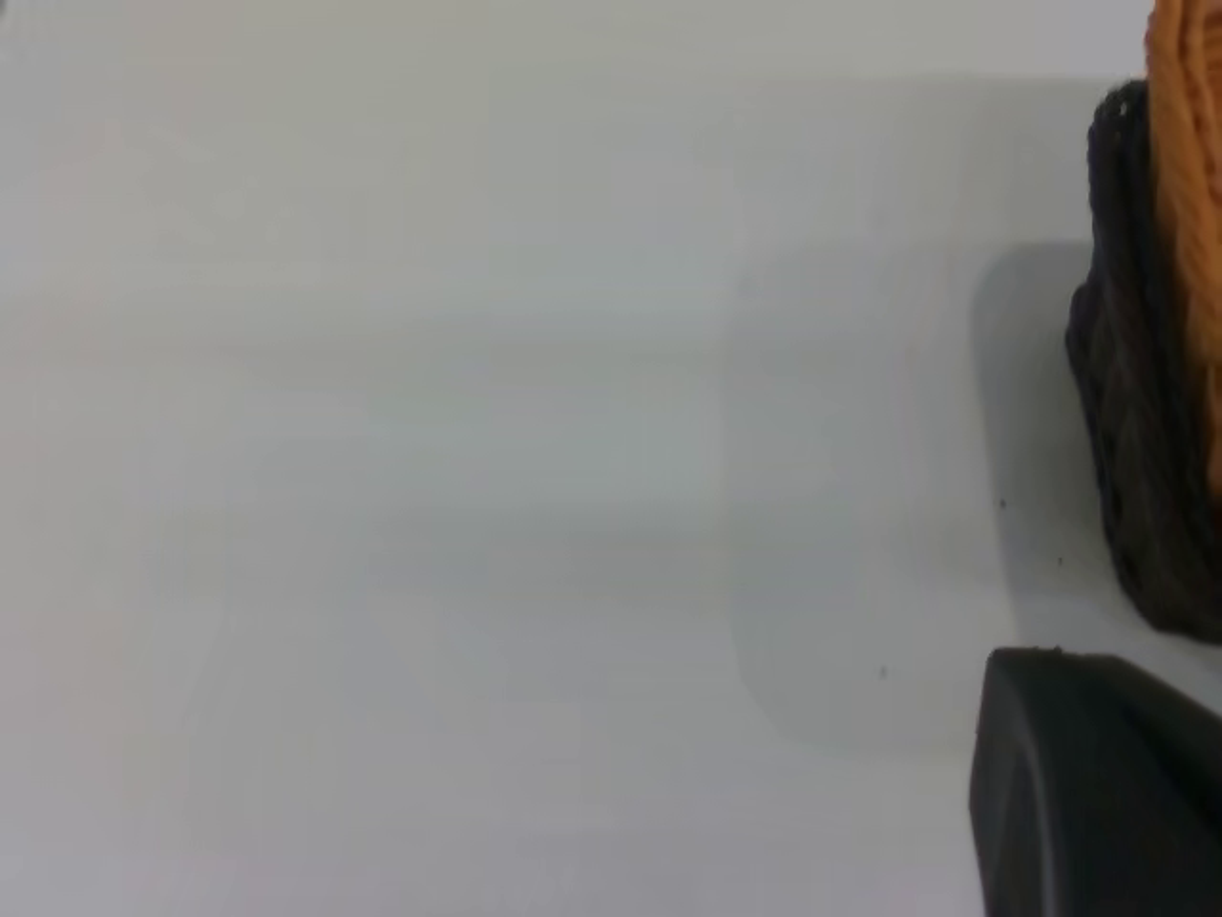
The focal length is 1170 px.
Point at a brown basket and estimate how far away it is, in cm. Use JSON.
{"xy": [1121, 339], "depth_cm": 35.7}
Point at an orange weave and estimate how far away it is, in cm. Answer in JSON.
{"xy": [1180, 86], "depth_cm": 33.6}
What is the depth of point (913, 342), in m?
0.47
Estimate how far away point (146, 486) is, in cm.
43.6
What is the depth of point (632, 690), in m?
0.41
